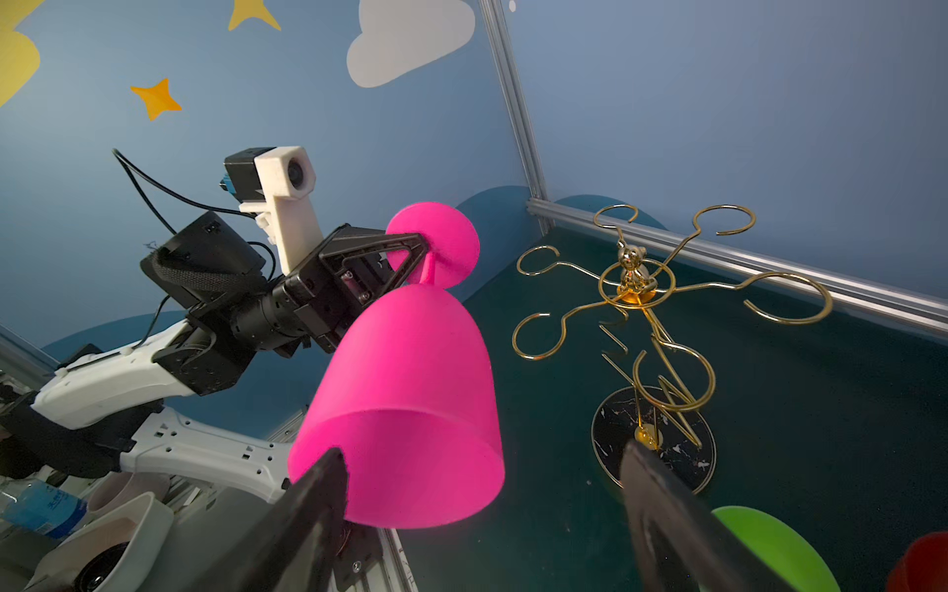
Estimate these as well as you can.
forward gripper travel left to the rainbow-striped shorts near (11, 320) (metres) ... Not in the image.
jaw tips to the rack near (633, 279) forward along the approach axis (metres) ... 0.209
